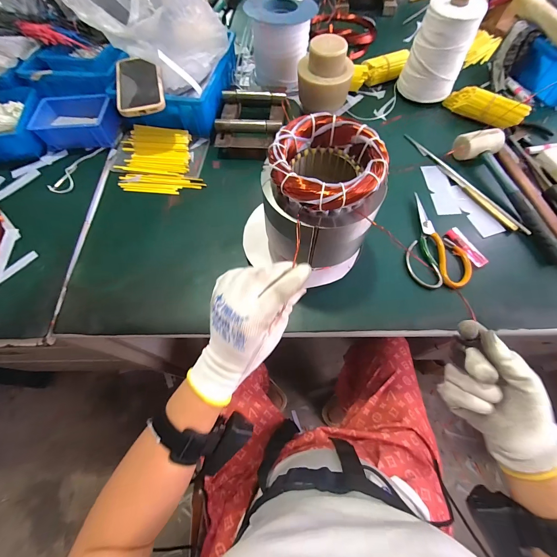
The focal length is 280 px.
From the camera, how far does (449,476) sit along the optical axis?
98.2 centimetres

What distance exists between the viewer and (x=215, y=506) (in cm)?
48.7

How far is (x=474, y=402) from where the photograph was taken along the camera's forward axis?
27.6 centimetres

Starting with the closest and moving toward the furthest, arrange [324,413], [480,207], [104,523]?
[104,523] < [480,207] < [324,413]

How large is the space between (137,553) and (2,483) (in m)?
1.305

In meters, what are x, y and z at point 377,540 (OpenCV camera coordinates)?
(0.080, 0.211, 0.222)

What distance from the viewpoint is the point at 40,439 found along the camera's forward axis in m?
1.097

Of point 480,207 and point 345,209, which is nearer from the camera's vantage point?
point 345,209

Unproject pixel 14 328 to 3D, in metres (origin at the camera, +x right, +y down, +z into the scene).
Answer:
(-0.405, 0.077, 0.423)

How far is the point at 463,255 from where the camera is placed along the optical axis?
0.459 m

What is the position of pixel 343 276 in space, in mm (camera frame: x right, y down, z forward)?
(105, -3, 441)

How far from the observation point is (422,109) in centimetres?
63.8

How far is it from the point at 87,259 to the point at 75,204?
0.409 ft

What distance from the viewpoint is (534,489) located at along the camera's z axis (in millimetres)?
276

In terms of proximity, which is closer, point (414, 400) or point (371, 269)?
point (371, 269)

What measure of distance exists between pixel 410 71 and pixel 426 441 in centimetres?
77.4

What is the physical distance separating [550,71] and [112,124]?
0.943 meters

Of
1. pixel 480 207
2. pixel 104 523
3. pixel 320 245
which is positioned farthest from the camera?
pixel 480 207

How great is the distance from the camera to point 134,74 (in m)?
0.607

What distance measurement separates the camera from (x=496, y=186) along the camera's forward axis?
52.2cm

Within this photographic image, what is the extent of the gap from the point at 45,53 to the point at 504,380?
0.978m

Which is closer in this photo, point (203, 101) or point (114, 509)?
point (114, 509)

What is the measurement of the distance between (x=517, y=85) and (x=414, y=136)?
0.303 metres
